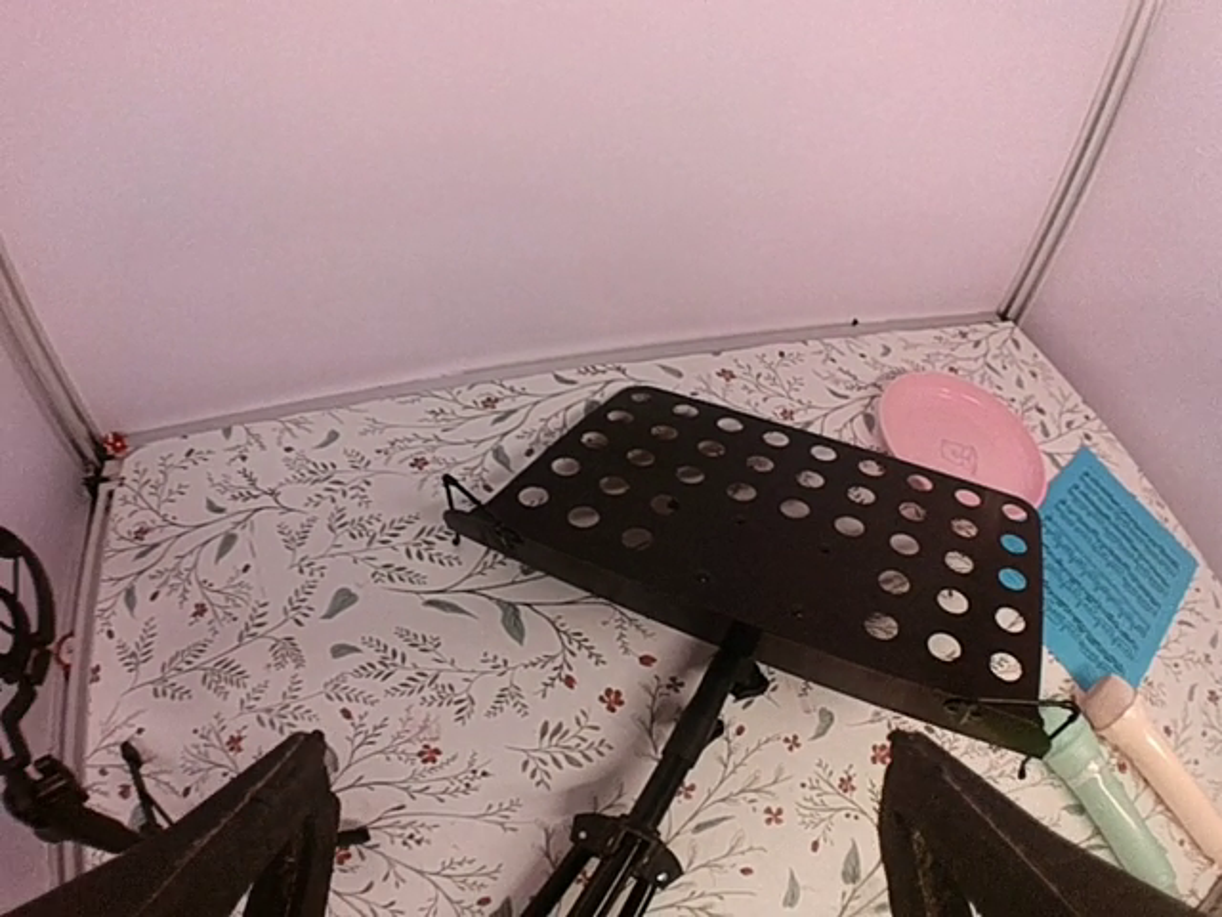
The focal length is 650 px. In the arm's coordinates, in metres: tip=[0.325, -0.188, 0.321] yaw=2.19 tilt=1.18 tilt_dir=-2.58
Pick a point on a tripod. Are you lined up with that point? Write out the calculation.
Tripod: at (634, 858)
Spot straight below the gripper: (543, 885)
Gap right in the image: about 0.048 m
Gap up in the image: about 0.015 m
Image right, in the arm's axes = (cos(yaw), sin(yaw)) = (cos(2.19), sin(2.19)) = (-0.580, 0.814)
Image up, in the arm's axes = (-sin(yaw), cos(yaw)) = (-0.814, -0.580)
Move = gap right * image right + gap up * image up = 0.048 * (-0.580, 0.814) + 0.015 * (-0.814, -0.580) = (-0.040, 0.030) m
Goal = tip + move = (0.325, -0.188) + (-0.040, 0.030) = (0.285, -0.158) m
Length of the move = sqrt((-0.040)^2 + 0.030^2) = 0.050 m
Lined up (within 0.02 m)? 0.050 >= 0.02, so no
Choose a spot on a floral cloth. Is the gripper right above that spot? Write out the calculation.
Floral cloth: at (291, 587)
Spot straight below the gripper: (543, 885)
Gap right in the image: about -0.201 m
Gap up in the image: about 0.197 m
Image right, in the arm's axes = (cos(yaw), sin(yaw)) = (cos(2.19), sin(2.19)) = (-0.580, 0.814)
Image up, in the arm's axes = (-sin(yaw), cos(yaw)) = (-0.814, -0.580)
Move = gap right * image right + gap up * image up = -0.201 * (-0.580, 0.814) + 0.197 * (-0.814, -0.580) = (-0.044, -0.278) m
Goal = tip + move = (0.325, -0.188) + (-0.044, -0.278) = (0.281, -0.466) m
Length of the move = sqrt((-0.044)^2 + (-0.278)^2) = 0.281 m
Lined up (within 0.02 m)? 0.281 >= 0.02, so no
